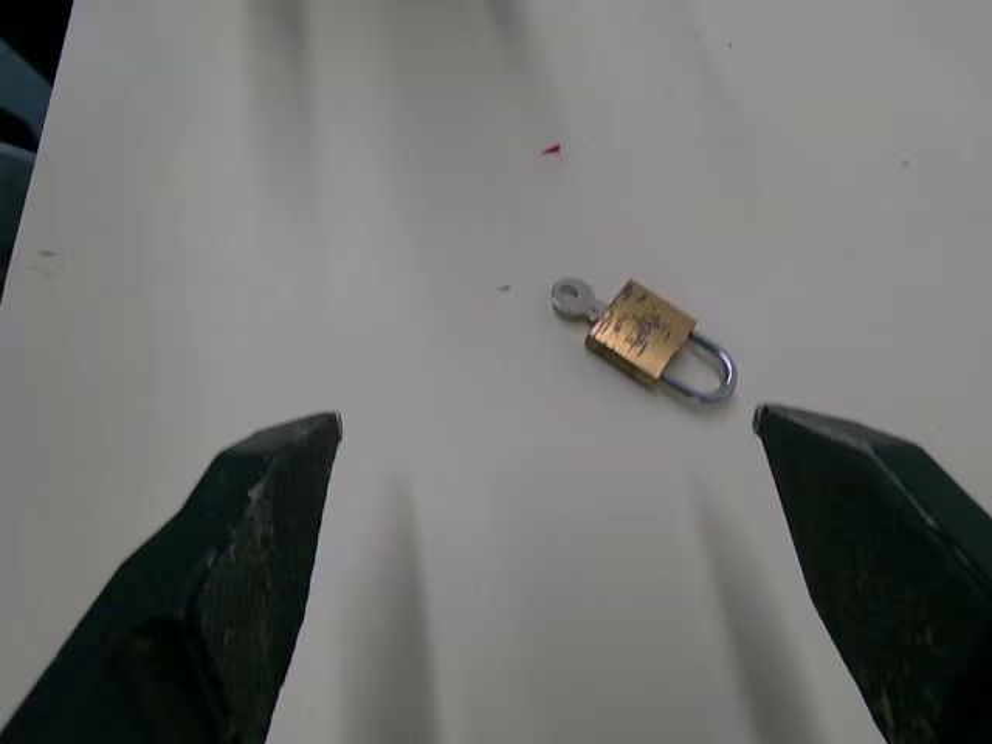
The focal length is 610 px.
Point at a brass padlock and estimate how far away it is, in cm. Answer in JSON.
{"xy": [639, 332], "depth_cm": 16.7}
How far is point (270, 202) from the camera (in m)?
0.187
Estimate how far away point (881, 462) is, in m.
0.071
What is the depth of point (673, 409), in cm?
16.6
